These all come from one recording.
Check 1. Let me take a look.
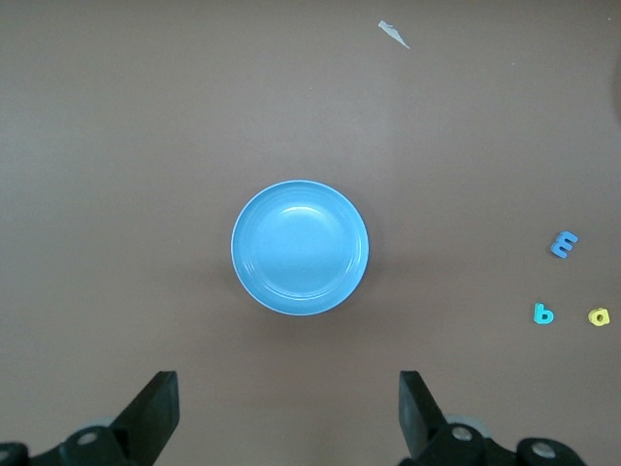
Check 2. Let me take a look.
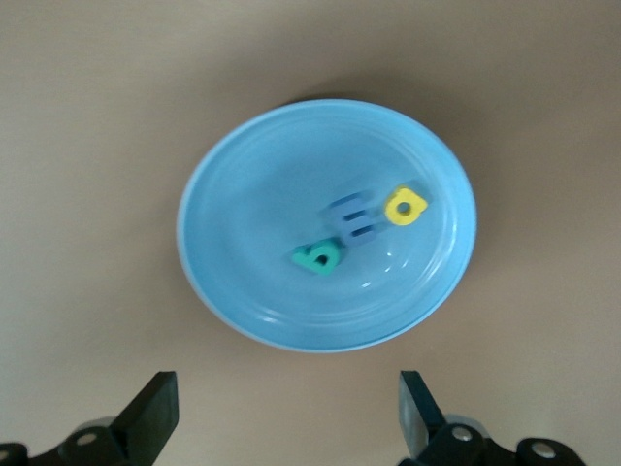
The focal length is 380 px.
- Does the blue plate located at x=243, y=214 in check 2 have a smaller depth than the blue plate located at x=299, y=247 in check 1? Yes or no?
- yes
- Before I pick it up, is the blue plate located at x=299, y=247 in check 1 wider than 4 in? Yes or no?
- yes
